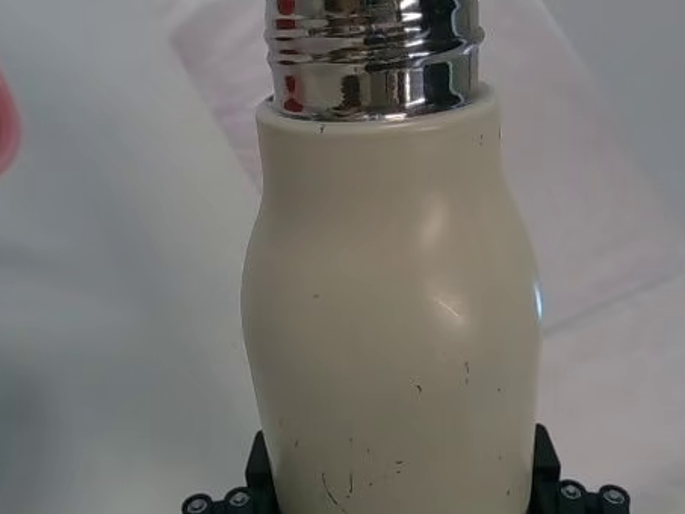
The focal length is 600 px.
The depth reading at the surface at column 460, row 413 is 122 millimeters.
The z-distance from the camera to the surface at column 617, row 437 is 524 millimeters.
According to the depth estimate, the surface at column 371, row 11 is 100 millimeters from the camera.
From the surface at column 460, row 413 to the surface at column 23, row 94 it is 294 millimeters.
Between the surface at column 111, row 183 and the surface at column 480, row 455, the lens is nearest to the surface at column 480, row 455.
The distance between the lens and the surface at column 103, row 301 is 279 millimeters.
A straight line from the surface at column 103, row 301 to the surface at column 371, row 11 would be 221 millimeters long.
